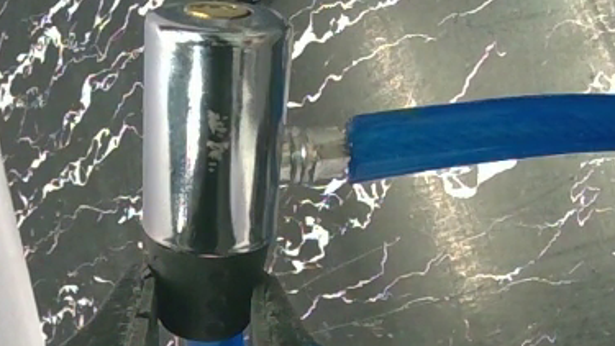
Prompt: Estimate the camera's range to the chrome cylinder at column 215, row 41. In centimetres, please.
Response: That's 11 centimetres.

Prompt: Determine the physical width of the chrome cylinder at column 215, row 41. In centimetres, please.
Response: roughly 2 centimetres

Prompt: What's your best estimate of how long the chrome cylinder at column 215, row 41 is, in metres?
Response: Probably 0.04 metres.

